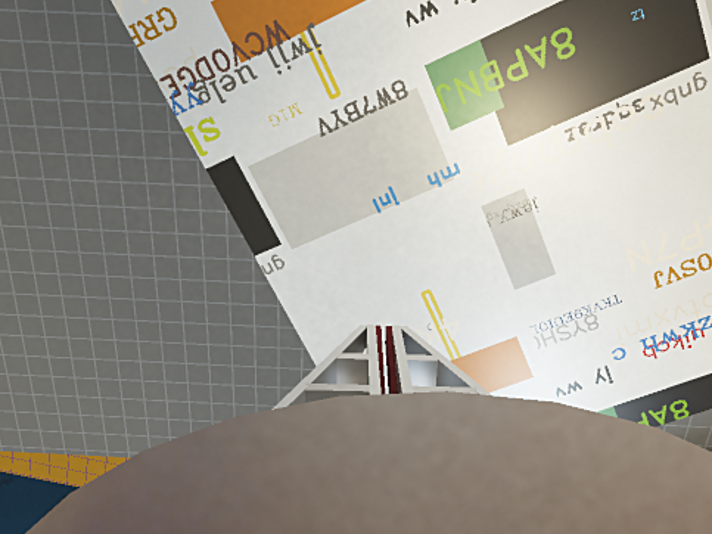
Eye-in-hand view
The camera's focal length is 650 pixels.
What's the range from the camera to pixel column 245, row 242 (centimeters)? Pixel column 245, row 242 sits about 26.4 cm away.
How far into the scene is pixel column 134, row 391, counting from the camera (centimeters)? Close to 29.4 cm.
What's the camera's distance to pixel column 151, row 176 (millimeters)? Roughly 253 mm from the viewpoint.
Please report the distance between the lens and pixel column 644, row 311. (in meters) Its depth is about 0.274 m.
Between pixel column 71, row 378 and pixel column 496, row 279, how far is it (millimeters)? Around 193 mm.
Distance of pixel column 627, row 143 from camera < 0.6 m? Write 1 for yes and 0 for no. 1
